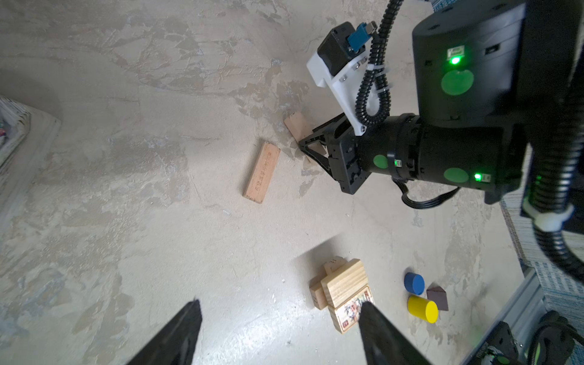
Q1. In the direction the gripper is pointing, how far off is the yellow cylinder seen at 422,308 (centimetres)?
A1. 13.6

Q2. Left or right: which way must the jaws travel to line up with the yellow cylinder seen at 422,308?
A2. right

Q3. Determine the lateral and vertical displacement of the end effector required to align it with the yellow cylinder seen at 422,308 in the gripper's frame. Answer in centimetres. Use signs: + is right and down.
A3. 22.8, 23.2

